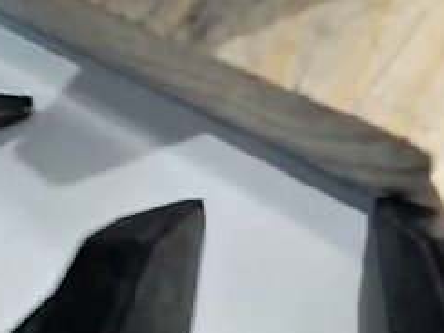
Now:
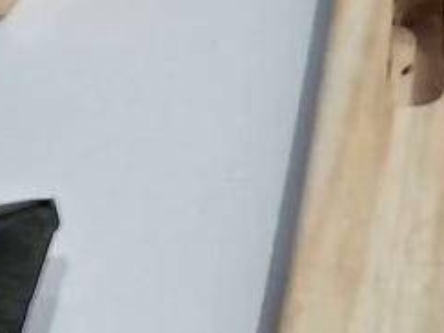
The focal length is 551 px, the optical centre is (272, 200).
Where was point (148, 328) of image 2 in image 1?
out of view
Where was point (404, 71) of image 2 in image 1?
out of view
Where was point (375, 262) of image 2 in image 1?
out of view
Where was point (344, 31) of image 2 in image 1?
out of view
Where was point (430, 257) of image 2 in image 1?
out of view
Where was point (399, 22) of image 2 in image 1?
out of view
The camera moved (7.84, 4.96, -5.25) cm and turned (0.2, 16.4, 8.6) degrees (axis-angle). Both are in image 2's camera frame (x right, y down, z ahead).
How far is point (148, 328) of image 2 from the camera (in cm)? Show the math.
Same point in image 1: out of view, so can't triangulate
Depth by eye ~ 10.6 cm
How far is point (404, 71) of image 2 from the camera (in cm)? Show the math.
Same point in image 1: out of view, so can't triangulate
Depth by eye ~ 10.8 cm
